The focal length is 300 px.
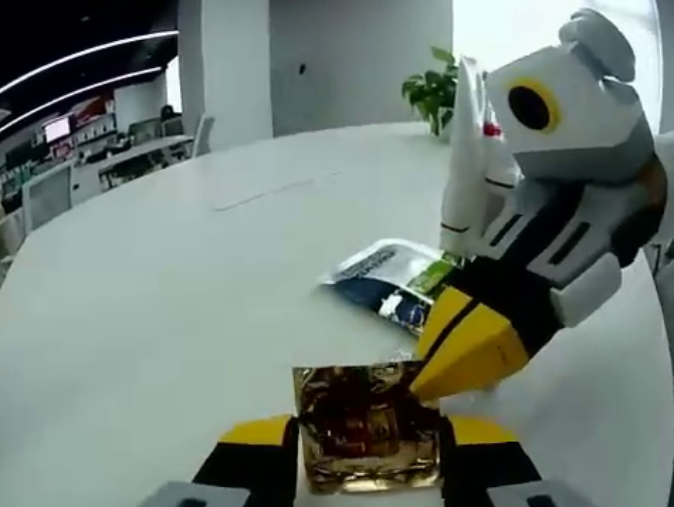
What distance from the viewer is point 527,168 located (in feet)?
0.452

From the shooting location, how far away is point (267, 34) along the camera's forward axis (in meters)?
2.399

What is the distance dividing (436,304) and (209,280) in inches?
8.27

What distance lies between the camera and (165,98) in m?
4.565

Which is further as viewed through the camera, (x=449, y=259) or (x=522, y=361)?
(x=449, y=259)

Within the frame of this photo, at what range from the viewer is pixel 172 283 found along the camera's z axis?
0.865ft

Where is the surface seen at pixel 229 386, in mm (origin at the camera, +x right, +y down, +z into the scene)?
(-67, 79, 163)

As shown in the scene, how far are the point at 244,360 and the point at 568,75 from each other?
23.3cm

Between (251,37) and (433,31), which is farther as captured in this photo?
(251,37)

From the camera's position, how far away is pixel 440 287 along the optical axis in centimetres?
23.4

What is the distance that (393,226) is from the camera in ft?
1.135

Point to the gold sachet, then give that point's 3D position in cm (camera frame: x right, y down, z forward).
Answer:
(368, 425), at (1.3, 7.2, 11.2)

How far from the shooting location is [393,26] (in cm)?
216.5

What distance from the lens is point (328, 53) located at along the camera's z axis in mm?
2699

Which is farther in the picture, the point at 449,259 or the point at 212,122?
the point at 212,122

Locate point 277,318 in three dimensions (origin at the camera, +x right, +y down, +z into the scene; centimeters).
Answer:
(-4.4, 4.8, 21.7)

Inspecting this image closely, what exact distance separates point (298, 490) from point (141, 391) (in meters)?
0.125

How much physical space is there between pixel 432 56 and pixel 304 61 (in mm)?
1500
